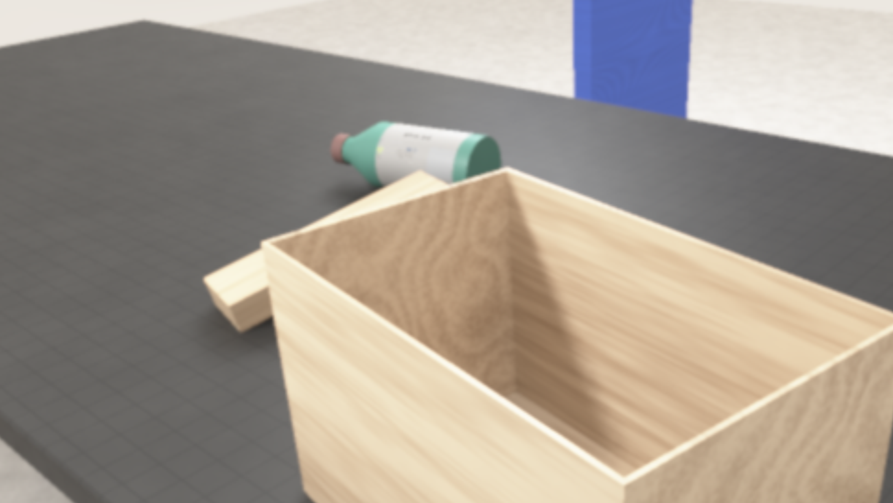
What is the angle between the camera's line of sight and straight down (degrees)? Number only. 66
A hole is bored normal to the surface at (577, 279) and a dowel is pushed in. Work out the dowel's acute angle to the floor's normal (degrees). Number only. 90
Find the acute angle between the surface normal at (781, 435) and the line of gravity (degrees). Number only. 90
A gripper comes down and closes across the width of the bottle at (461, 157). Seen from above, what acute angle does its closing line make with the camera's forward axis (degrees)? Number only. 33
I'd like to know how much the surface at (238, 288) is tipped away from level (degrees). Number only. 12
